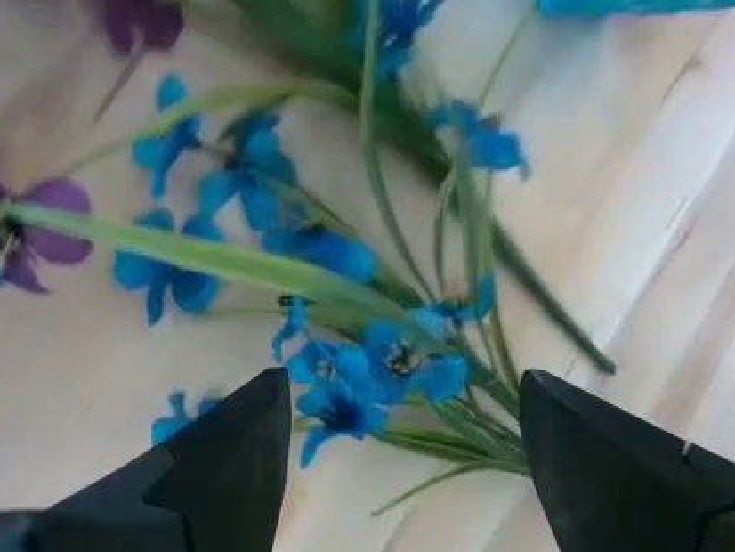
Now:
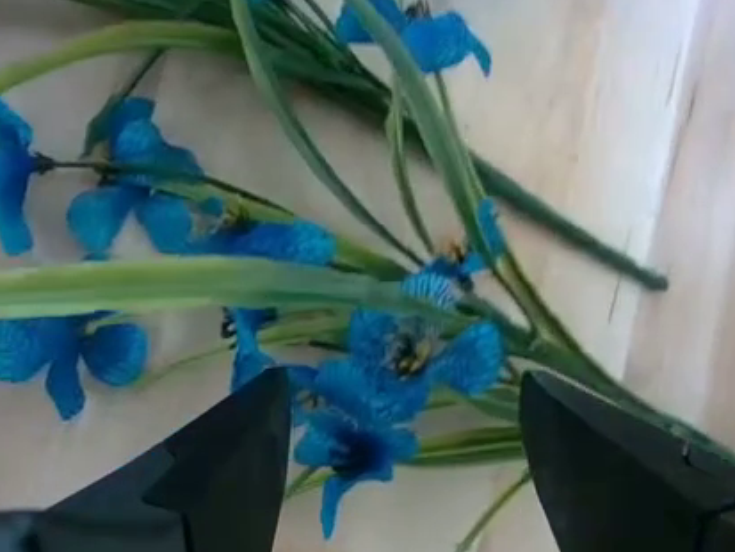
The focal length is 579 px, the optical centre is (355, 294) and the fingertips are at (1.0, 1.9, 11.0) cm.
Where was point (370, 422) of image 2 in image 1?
[360, 397]
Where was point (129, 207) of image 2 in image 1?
[238, 188]
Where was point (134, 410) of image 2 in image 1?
[195, 332]
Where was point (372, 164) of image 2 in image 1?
[421, 209]
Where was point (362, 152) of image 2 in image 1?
[416, 197]
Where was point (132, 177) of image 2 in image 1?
[248, 168]
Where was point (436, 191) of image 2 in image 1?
[459, 247]
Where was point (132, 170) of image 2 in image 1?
[249, 164]
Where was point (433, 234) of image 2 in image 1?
[447, 277]
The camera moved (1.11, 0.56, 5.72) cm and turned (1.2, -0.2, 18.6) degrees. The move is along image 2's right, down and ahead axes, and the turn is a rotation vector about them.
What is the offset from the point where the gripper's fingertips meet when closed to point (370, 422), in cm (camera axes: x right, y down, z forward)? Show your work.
Same point in image 1: (360, 397)
Lens distortion: small
Corrected for the turn = (360, 397) rotated by (-1.2, 0.2, -18.6) degrees = (397, 402)
Disparity in x = 397 − 370 = 27 px
Pixels from centre = 397 − 355 = 42 px
Depth = (focal length × move right − pixels from centre × move ahead) ÷ disparity = (579 × 1.11 − 42 × 5.72) ÷ 27 = (642.69 − 240.24) ÷ 27 = 402.45 ÷ 27 = 14.9 cm
Right of the camera = (x − centre x) × depth ÷ focal length = (370 − 355) × 14.9 ÷ 579 = 0.4 cm
Down from the camera = (y − centre y) × depth ÷ focal length = (422 − 294) × 14.9 ÷ 579 = 3.3 cm
From the fingertips = (right, down, depth) − fingertips = (0.4, 3.3, 14.9) − (1.0, 1.9, 11.0) = (-0.6, 1.4, 3.9) cm
Would closing now pinch that exact spot? no
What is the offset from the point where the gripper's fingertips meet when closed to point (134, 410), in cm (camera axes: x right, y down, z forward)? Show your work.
Same point in image 1: (195, 332)
Lens distortion: small
Corrected for the turn = (195, 332) rotated by (-1.2, 0.2, -18.6) degrees = (219, 393)
Disparity in x = 219 − 134 = 85 px
Pixels from centre = 219 − 355 = -136 px
Depth = (focal length × move right − pixels from centre × move ahead) ÷ disparity = (579 × 1.11 − (-136) × 5.72) ÷ 85 = (642.69 − (-777.92)) ÷ 85 = 1420.61 ÷ 85 = 16.7 cm
Right of the camera = (x − centre x) × depth ÷ focal length = (134 − 355) × 16.7 ÷ 579 = -6.4 cm
Down from the camera = (y − centre y) × depth ÷ focal length = (410 − 294) × 16.7 ÷ 579 = 3.3 cm
From the fingertips = (right, down, depth) − fingertips = (-6.4, 3.3, 16.7) − (1.0, 1.9, 11.0) = (-7.4, 1.4, 5.7) cm
Would closing now pinch that exact spot? no
